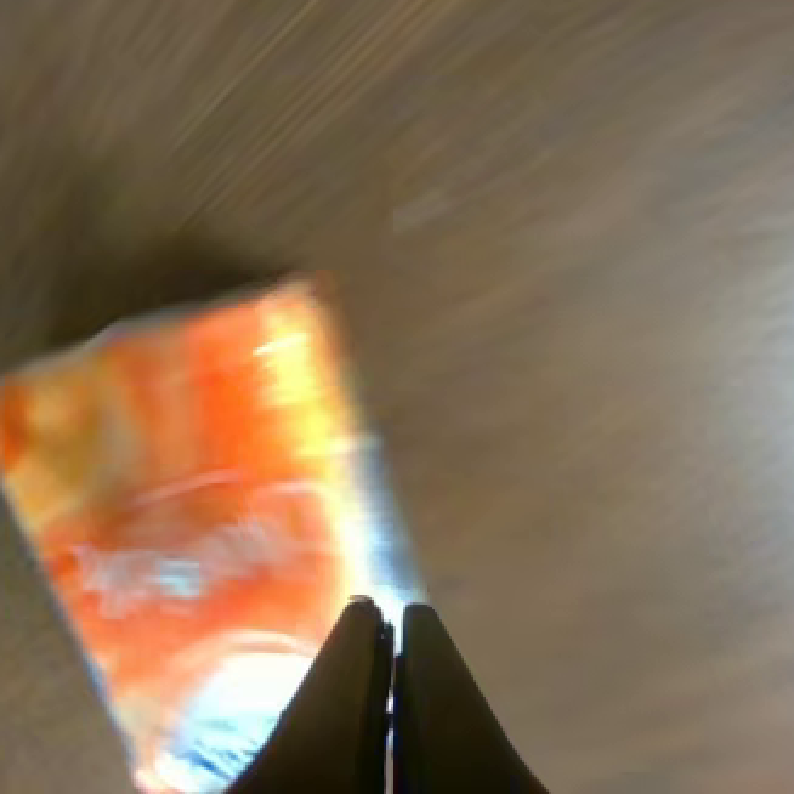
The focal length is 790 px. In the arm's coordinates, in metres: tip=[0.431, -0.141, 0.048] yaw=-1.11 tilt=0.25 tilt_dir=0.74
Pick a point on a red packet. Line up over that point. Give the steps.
Red packet: pixel (265, 537)
Spot straight below the gripper: (407, 491)
Gap right in the image ~ -0.023 m
Gap up in the image ~ -0.003 m
Image right, in the arm's axes = (cos(yaw), sin(yaw)) = (cos(-1.11), sin(-1.11)) = (0.445, -0.896)
Image up, in the arm's axes = (-sin(yaw), cos(yaw)) = (0.896, 0.445)
Move = gap right * image right + gap up * image up = -0.023 * (0.445, -0.896) + (-0.003) * (0.896, 0.445) = (-0.013, 0.019) m
Goal = tip + move = (0.431, -0.141) + (-0.013, 0.019) = (0.418, -0.122) m
Length of the move = sqrt((-0.013)**2 + 0.019**2) = 0.023 m
Lined up before the move (within 0.02 m)? 0.023 >= 0.02, so no
